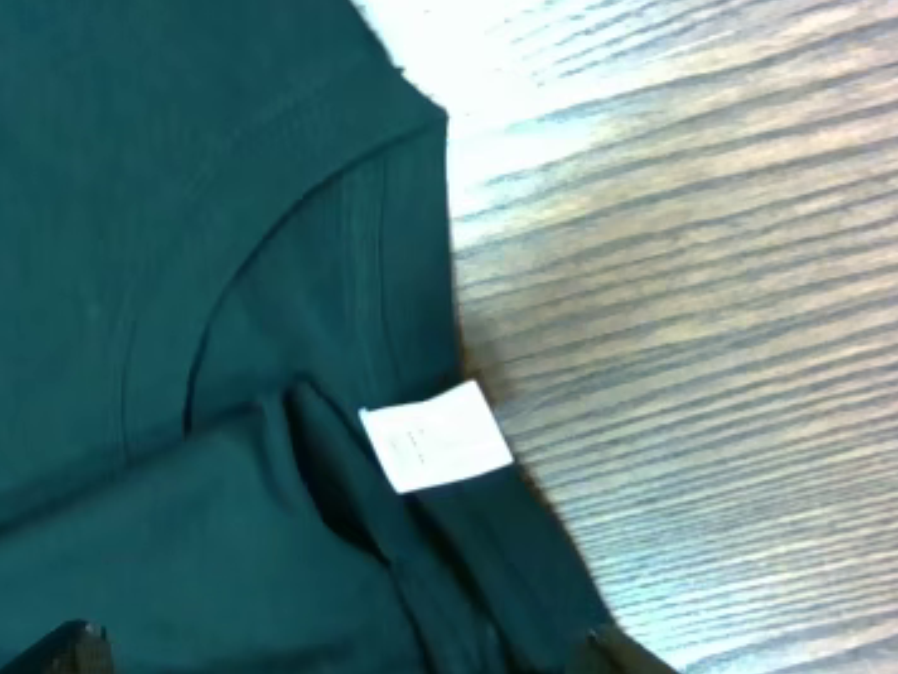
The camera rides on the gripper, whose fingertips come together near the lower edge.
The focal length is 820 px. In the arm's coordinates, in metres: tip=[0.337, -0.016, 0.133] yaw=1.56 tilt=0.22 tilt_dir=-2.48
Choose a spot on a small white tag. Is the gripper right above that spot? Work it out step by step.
Small white tag: pixel (435, 437)
Where the gripper would land: (406, 367)
Gap right in the picture ≈ 0.008 m
Gap up in the picture ≈ -0.019 m
Picture right, in the arm's axes = (cos(yaw), sin(yaw)) = (cos(1.56), sin(1.56)) = (0.011, 1.000)
Picture up, in the arm's axes = (-sin(yaw), cos(yaw)) = (-1.000, 0.011)
Move = gap right * picture right + gap up * picture up = 0.008 * (0.011, 1.000) + (-0.019) * (-1.000, 0.011) = (0.019, 0.008) m
New position = tip + move = (0.337, -0.016) + (0.019, 0.008) = (0.356, -0.008) m
Length of the move = sqrt(0.019^2 + 0.008^2) = 0.021 m
Lined up (within 0.02 m)? 0.021 >= 0.02, so no
